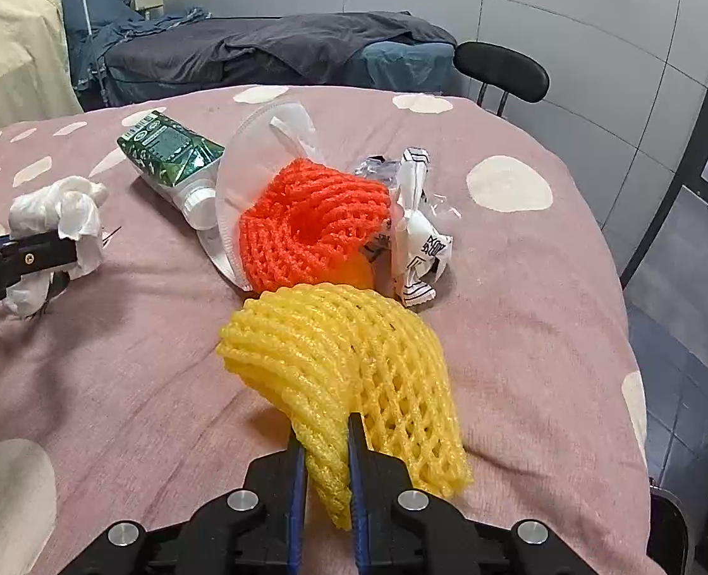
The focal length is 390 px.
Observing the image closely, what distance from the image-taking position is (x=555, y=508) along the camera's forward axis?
110 millimetres

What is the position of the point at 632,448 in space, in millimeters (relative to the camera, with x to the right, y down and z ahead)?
(133, 70, 136)

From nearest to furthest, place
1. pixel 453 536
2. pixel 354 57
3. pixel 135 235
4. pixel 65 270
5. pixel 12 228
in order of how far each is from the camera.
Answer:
1. pixel 453 536
2. pixel 12 228
3. pixel 65 270
4. pixel 135 235
5. pixel 354 57

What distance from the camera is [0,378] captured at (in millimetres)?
149

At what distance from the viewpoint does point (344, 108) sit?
384mm

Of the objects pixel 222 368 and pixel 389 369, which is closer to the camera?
pixel 389 369

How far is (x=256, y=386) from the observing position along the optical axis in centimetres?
12.3

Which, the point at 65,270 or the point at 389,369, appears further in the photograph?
the point at 65,270

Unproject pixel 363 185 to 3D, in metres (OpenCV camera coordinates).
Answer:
(0.005, -0.053, 0.197)

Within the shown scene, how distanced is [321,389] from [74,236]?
5.96 inches

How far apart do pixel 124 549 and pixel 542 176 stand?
33.3 cm

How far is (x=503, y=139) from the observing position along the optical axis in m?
0.33

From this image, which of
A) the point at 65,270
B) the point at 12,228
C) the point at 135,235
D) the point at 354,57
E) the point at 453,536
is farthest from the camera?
the point at 354,57

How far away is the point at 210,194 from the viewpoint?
0.23 meters

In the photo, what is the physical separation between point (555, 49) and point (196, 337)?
124.2 centimetres

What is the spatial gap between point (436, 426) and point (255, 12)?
7.047 ft

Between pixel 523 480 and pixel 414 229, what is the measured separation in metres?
0.14

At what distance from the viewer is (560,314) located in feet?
0.62

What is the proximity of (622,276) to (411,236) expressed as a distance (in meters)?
1.26

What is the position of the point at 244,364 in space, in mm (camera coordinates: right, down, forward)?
(-37, 25, 124)

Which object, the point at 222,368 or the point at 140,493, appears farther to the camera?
the point at 222,368

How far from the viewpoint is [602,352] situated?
17.3 cm

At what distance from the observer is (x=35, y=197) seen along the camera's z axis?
0.14 meters
